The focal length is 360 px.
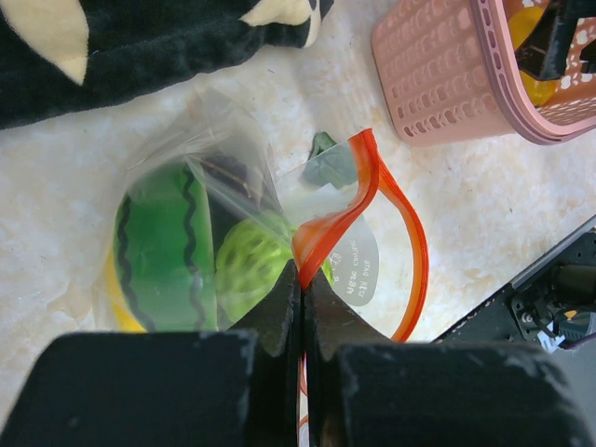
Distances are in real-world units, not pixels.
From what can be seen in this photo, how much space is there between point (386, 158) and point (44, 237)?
0.344 m

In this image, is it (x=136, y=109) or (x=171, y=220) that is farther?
(x=136, y=109)

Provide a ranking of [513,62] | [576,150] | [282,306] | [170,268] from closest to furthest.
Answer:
[282,306] < [170,268] < [513,62] < [576,150]

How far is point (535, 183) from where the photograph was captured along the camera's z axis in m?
0.507

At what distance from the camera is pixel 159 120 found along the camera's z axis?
329 millimetres

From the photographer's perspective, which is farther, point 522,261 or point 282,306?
point 522,261

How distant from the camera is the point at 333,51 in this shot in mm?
392

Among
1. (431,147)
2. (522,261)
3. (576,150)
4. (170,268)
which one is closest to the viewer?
(170,268)

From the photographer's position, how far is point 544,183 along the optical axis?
0.513 meters

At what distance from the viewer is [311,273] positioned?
0.124m

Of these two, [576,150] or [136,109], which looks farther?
[576,150]

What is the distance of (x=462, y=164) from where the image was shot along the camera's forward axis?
458 mm

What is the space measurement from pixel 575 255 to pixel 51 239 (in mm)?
651

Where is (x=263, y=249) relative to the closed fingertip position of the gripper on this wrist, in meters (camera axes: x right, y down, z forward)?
(-0.028, -0.002, 0.099)

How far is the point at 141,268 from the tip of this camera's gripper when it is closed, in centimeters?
12.3

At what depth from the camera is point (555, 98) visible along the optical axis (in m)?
0.450

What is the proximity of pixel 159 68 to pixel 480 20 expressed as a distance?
22.8cm

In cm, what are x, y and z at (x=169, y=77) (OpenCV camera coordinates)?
(-10.1, -11.0, 27.3)

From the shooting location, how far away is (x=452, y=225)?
17.87 inches

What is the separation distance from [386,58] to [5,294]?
1.358 feet

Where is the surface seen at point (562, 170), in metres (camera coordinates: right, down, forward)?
(0.379, -0.078, 0.526)

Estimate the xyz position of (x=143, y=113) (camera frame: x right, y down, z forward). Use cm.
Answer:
(-14.3, -10.0, 32.4)

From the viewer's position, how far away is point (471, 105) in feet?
0.983

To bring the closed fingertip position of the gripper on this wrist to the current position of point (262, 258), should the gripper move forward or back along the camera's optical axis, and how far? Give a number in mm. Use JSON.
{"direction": "forward", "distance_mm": 95}

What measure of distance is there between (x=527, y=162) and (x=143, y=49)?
492 mm

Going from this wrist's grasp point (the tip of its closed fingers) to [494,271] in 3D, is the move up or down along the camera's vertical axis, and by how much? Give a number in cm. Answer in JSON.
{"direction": "down", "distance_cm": 4.4}

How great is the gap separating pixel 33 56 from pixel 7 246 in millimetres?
158
